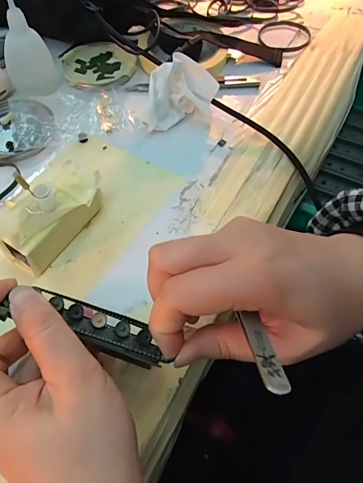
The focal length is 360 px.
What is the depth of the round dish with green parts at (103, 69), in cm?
40.1
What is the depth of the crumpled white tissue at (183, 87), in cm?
34.0
